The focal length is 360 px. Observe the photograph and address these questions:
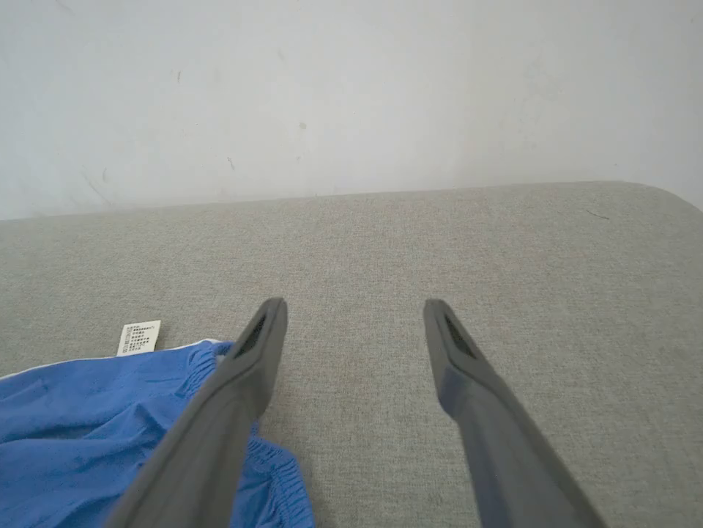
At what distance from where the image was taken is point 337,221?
37.1 centimetres

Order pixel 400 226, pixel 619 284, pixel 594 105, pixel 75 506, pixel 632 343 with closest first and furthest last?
pixel 75 506, pixel 632 343, pixel 619 284, pixel 400 226, pixel 594 105

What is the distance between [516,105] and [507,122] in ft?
0.076

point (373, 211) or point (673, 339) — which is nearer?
point (673, 339)

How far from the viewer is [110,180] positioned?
60.5cm

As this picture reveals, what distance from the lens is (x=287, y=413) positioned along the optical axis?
208mm

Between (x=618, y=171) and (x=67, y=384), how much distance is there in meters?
0.662

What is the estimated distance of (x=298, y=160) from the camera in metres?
0.543

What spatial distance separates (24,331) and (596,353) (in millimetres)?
419

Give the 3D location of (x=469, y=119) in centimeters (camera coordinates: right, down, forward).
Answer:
(15.7, -19.3, 47.8)

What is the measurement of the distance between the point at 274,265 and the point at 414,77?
30.7 cm

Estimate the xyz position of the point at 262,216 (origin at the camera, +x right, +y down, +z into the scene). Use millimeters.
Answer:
(-99, -52, 402)

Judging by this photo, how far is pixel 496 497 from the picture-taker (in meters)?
0.060

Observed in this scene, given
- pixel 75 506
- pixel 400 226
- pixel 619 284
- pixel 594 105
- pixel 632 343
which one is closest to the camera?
pixel 75 506

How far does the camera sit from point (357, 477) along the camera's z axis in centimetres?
18.1

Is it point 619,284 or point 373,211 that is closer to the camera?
point 619,284

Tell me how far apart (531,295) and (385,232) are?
5.44 inches

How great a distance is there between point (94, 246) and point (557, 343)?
0.440 m

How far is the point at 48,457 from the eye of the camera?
0.183 metres

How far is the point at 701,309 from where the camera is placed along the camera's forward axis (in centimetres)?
24.4

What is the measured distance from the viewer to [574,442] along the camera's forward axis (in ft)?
0.598

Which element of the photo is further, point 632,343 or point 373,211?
point 373,211

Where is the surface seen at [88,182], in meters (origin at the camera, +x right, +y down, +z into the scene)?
(-0.448, -0.138, 0.612)
